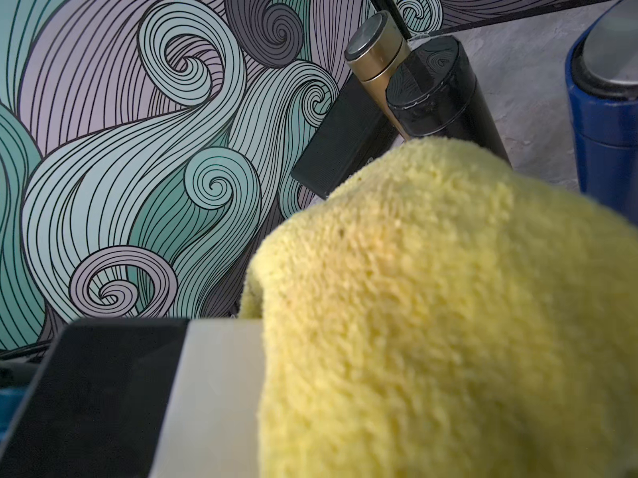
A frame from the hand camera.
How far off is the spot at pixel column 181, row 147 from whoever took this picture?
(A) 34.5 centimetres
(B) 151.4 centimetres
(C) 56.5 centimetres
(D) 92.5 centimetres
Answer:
C
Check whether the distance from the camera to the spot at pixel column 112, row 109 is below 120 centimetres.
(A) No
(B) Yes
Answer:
B
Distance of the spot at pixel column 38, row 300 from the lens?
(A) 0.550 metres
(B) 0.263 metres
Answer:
A
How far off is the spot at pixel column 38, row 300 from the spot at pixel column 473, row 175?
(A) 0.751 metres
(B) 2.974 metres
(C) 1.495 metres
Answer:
A
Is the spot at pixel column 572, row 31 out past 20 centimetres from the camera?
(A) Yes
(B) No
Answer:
A
